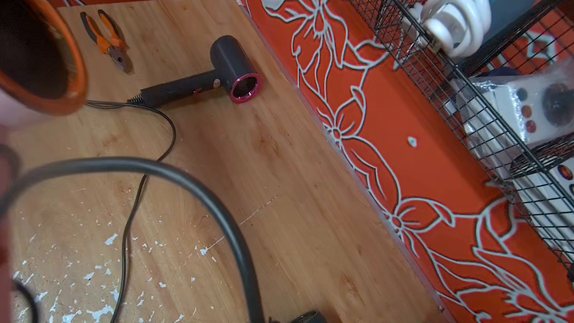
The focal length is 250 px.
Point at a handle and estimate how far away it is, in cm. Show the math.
Position in the image: (168, 92)
Endpoints: (143, 99), (218, 78)
Apparent span = √((218 − 143)² + (99 − 78)²) = 78 px
True span ≈ 15.0 cm
Depth = focal length × true span ÷ apparent span = 250 × 15.0 ÷ 78 = 48.1 cm
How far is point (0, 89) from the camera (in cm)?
11.8
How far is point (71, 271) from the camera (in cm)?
35.4
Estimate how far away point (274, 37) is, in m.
0.67
